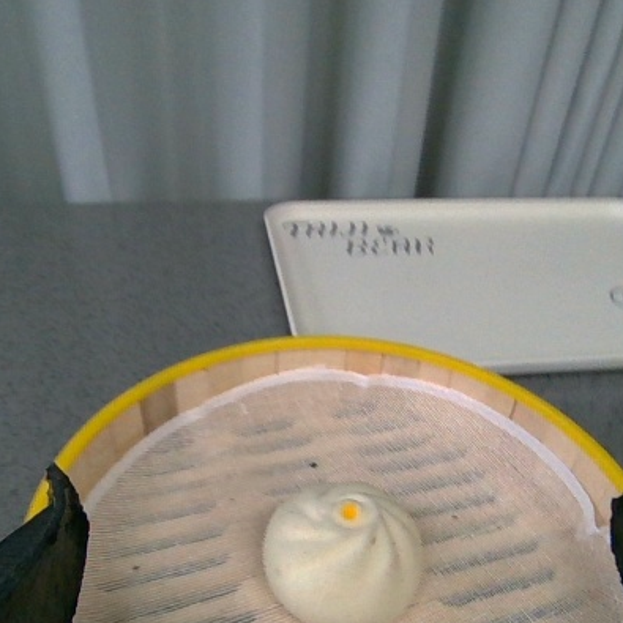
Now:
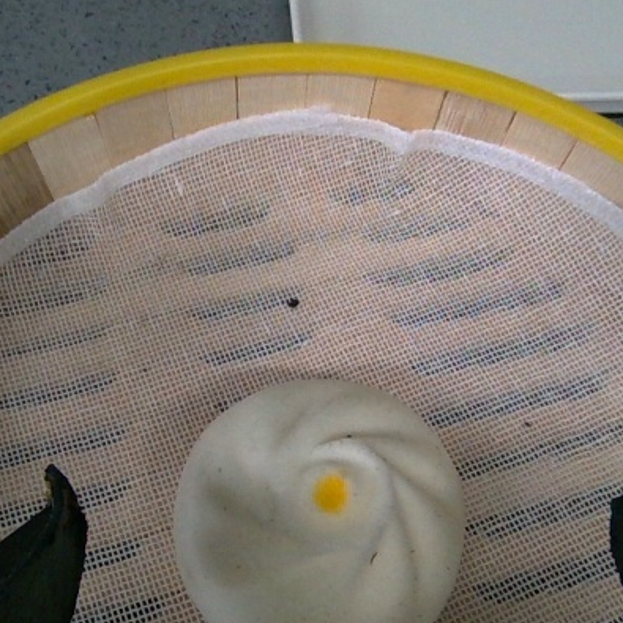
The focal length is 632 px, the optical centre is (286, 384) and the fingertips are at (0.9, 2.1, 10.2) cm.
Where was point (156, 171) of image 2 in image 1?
[233, 400]
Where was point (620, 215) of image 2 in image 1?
[483, 406]
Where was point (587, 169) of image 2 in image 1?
[461, 385]
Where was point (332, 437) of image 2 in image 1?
[347, 493]
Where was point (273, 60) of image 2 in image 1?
[296, 343]
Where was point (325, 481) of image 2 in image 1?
[346, 506]
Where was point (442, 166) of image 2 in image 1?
[387, 393]
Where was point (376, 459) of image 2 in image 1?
[370, 499]
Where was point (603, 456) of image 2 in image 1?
[502, 532]
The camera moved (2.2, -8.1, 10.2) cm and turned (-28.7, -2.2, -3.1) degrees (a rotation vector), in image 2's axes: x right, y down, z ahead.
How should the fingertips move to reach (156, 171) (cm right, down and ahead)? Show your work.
Match in image 1: (233, 400)
Lens distortion: small
With the camera's turn undone = (233, 400) rotated by (28.7, 2.2, 3.1) degrees = (261, 56)
Disparity in y = 56 − 171 = -115 px
Pixels from centre = 56 − 384 = -328 px
Depth = (focal length × move down − pixels from centre × move ahead) ÷ disparity = (632 × (-8.1) − (-328) × 10.2) ÷ (-115) = (-5119.2 − (-3345.6)) ÷ (-115) = -1773.6 ÷ (-115) = 15.4 cm
Right of the camera = (x − centre x) × depth ÷ focal length = (156 − 286) × 15.4 ÷ 632 = -3.2 cm
Down from the camera = (y − centre y) × depth ÷ focal length = (171 − 384) × 15.4 ÷ 632 = -5.2 cm
From the fingertips = (right, down, depth) − fingertips = (-3.2, -5.2, 15.4) − (0.9, 2.1, 10.2) = (-4.1, -7.3, 5.2) cm
Between the fingers? no
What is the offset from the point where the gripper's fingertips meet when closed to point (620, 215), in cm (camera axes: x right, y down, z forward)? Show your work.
Match in image 1: (483, 406)
Lens distortion: small
With the camera's turn undone = (483, 406) rotated by (28.7, 2.2, 3.1) degrees = (543, 78)
Disparity in y = 78 − 215 = -137 px
Pixels from centre = 78 − 384 = -306 px
Depth = (focal length × move down − pixels from centre × move ahead) ÷ disparity = (632 × (-8.1) − (-306) × 10.2) ÷ (-137) = (-5119.2 − (-3121.2)) ÷ (-137) = -1998 ÷ (-137) = 14.6 cm
Right of the camera = (x − centre x) × depth ÷ focal length = (620 − 286) × 14.6 ÷ 632 = 7.7 cm
Down from the camera = (y − centre y) × depth ÷ focal length = (215 − 384) × 14.6 ÷ 632 = -3.9 cm
From the fingertips = (right, down, depth) − fingertips = (7.7, -3.9, 14.6) − (0.9, 2.1, 10.2) = (6.8, -6.0, 4.4) cm
Between the fingers? no
